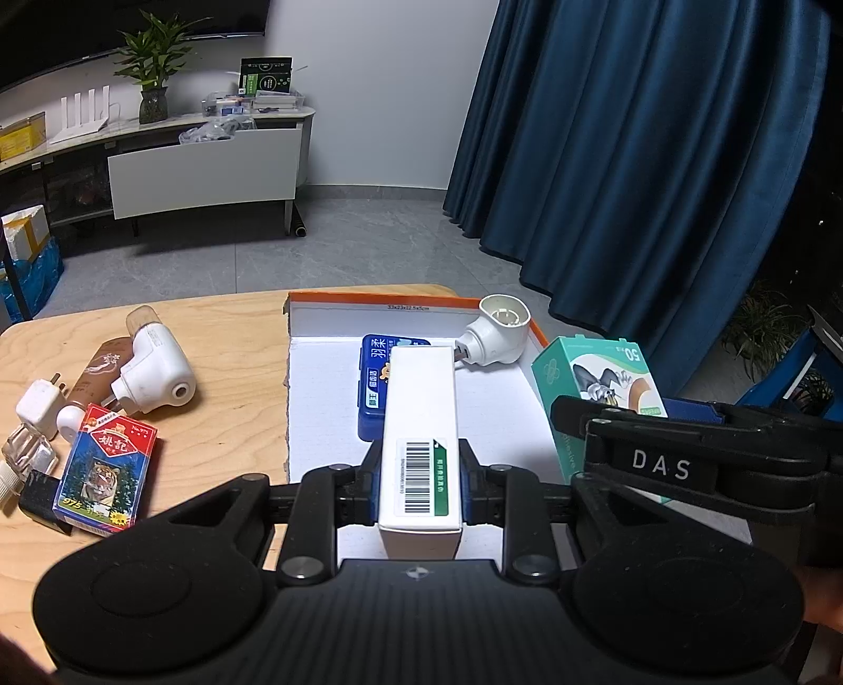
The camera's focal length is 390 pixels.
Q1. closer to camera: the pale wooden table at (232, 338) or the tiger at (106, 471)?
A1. The tiger.

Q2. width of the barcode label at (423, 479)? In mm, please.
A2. Around 15 mm.

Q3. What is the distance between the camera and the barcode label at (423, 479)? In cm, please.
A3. Around 11.5 cm.

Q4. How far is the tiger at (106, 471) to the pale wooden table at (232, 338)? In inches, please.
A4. Around 7.1 in.

